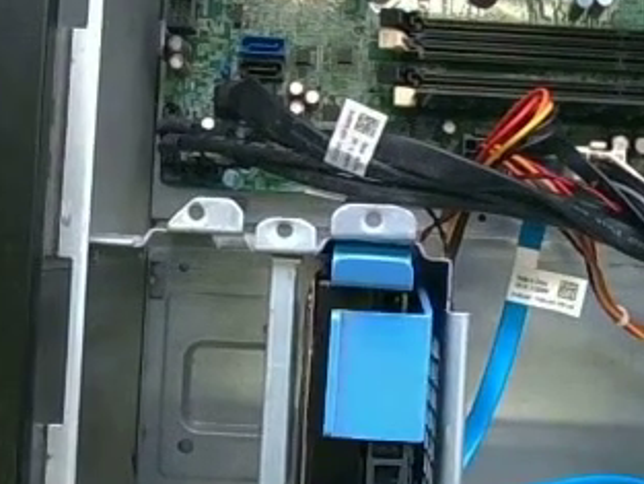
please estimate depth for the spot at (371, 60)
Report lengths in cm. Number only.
30.6
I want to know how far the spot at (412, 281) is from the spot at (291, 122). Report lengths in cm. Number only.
9.2
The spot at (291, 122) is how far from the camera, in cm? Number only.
24.4
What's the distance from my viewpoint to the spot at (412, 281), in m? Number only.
0.168
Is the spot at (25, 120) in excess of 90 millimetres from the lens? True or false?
true
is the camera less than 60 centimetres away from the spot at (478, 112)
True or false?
true
